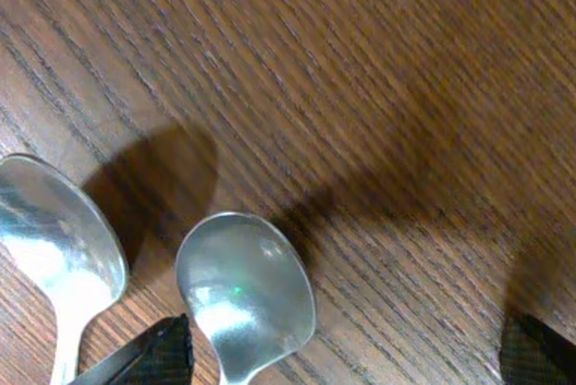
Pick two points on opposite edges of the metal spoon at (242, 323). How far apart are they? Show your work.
Real size ≈ 2.3 cm
Opposite edges: (201, 329), (314, 315)
Size in pixels = √((314 - 201)² + (329 - 315)²) = 114 px
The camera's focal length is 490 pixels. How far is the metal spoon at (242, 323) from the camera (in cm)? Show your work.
Distance = focal length × real size / size in pixels = 490 × 2.3 / 114 = 9.9 cm
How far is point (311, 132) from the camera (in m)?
0.095
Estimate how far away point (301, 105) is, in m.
0.094
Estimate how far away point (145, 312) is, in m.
0.104
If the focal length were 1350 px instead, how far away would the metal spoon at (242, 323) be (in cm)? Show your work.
Distance = focal length × real size / size in pixels = 1350 × 2.3 / 114 = 27.2 cm
